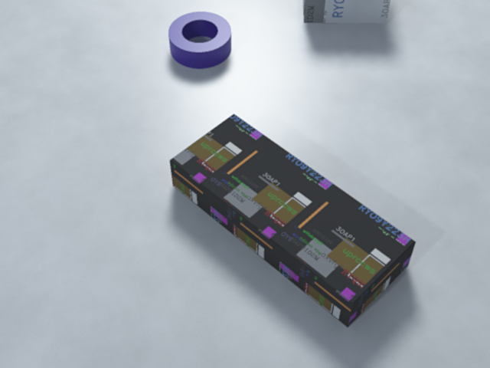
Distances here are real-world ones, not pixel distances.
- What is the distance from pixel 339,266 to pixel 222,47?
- approx. 24.5 cm
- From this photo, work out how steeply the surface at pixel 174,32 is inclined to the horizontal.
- approx. 0°
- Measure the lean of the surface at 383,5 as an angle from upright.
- approx. 0°
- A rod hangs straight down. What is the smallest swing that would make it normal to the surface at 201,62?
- approx. 90°
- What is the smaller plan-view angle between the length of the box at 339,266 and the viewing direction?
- approx. 45°
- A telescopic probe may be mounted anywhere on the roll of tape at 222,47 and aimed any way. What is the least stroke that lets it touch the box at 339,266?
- approx. 8.8 cm
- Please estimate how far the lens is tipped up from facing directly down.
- approx. 39°
